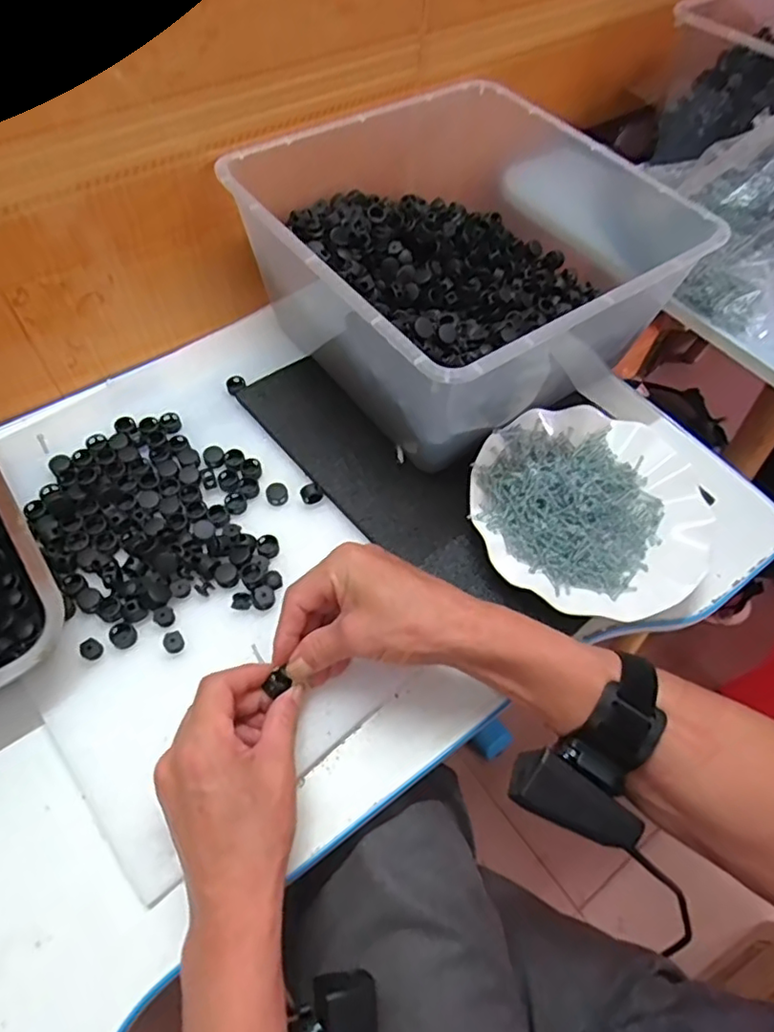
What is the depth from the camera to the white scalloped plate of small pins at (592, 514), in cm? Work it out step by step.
Edge pixels: (469, 517), (715, 517)
Real size parallel to the image plane ≈ 19.2 cm
Size in the image = 715 − 469 = 246 px
Focal length ≈ 610 px
Distance = focal length × real size ÷ size in the image = 610 × 19.2 ÷ 246 = 47.6 cm
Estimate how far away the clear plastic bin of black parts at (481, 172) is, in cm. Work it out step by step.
Edge pixels: (292, 341), (619, 155)
Real size parallel to the image plane ≈ 33.6 cm
Size in the image = √((619 − 292)² + (341 − 155)²) = 376 px
Distance = focal length × real size ÷ size in the image = 610 × 33.6 ÷ 376 = 54.5 cm
